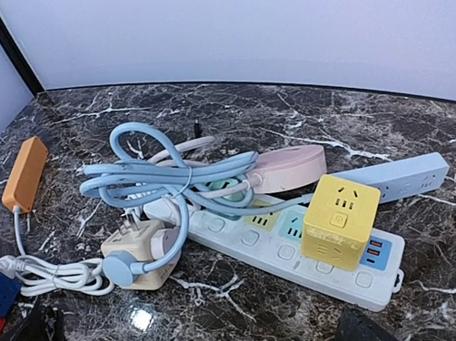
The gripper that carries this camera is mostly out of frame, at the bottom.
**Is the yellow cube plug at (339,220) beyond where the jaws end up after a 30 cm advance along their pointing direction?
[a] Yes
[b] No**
[b] No

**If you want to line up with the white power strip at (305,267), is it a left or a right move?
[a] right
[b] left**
[a] right

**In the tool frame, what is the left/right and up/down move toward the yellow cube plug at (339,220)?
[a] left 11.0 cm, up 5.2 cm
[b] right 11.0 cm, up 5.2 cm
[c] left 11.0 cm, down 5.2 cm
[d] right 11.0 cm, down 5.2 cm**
[d] right 11.0 cm, down 5.2 cm

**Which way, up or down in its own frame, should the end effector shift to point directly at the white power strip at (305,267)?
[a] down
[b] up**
[a] down

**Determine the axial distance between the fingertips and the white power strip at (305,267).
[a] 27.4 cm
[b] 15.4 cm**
[b] 15.4 cm

